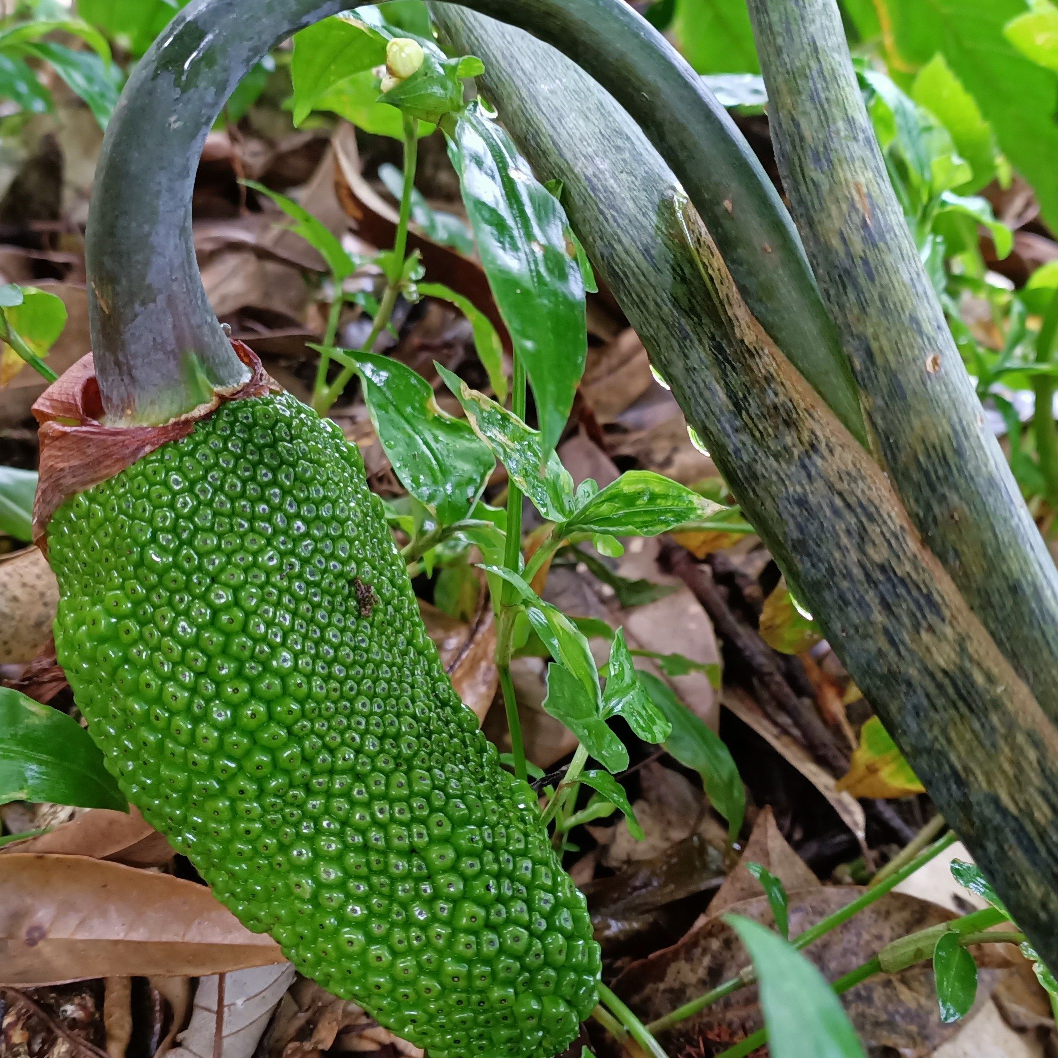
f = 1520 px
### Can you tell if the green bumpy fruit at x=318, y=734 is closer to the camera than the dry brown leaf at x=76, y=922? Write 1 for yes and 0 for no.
1

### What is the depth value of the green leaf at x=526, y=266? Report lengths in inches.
10.2

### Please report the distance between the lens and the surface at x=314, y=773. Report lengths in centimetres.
25.7

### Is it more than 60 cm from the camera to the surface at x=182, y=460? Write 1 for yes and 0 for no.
0

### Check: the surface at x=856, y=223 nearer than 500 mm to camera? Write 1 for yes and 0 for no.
1

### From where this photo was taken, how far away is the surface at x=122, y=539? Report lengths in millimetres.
262

